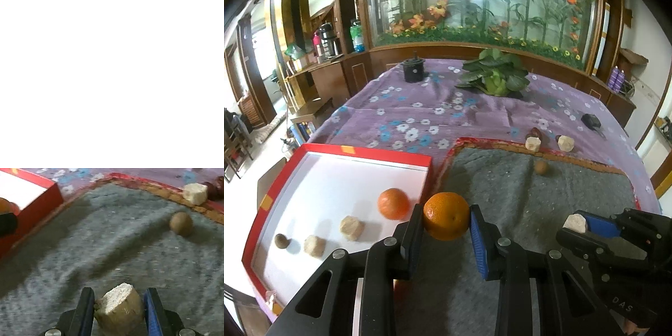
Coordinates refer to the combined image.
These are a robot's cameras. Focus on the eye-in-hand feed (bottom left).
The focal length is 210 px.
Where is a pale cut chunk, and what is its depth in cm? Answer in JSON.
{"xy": [119, 314], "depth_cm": 10.3}
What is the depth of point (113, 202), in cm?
23.2
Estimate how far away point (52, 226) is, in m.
0.228
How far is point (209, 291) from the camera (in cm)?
15.3
